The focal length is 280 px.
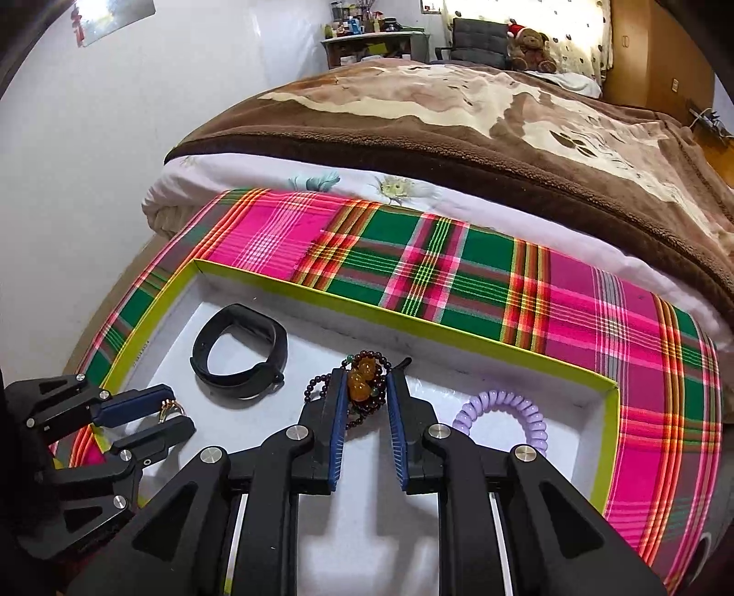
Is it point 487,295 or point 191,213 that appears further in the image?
point 191,213

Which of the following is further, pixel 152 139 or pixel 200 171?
pixel 152 139

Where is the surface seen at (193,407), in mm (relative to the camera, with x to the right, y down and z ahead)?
(-108, 63, 146)

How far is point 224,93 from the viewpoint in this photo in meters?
1.064

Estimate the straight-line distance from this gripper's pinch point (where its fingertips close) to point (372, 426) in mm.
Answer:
23

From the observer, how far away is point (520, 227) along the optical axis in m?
0.268

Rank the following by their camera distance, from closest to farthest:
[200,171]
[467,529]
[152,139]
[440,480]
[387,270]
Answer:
[467,529]
[440,480]
[387,270]
[200,171]
[152,139]

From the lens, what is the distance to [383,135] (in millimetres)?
340

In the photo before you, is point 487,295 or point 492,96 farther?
point 492,96

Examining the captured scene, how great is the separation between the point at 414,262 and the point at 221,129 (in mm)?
573

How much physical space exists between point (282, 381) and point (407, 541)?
108 mm

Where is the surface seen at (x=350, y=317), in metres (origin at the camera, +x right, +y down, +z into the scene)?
(-0.007, 0.005, 0.146)

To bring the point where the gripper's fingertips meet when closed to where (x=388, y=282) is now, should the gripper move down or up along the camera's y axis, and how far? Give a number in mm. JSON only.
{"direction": "up", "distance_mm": 53}

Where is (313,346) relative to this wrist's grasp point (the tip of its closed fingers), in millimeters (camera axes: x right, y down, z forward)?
(-31, -14, 32)

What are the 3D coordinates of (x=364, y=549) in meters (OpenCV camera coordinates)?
(0.000, 0.113, 0.096)

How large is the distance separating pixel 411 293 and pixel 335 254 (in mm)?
65

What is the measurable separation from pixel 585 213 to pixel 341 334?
30.6 cm

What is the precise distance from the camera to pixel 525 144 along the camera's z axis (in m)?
0.376

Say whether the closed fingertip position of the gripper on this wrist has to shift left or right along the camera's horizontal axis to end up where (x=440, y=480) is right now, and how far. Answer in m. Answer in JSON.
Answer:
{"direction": "right", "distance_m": 0.020}

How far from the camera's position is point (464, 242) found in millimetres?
193

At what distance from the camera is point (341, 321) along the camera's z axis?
0.152 metres

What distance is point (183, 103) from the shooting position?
88.9 centimetres

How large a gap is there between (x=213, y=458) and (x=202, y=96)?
165.0cm

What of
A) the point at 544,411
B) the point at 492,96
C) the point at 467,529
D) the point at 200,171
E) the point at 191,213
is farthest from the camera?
the point at 492,96

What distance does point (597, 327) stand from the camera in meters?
0.141

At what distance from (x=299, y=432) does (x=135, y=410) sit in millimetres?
127

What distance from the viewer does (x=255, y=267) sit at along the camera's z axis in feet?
0.684
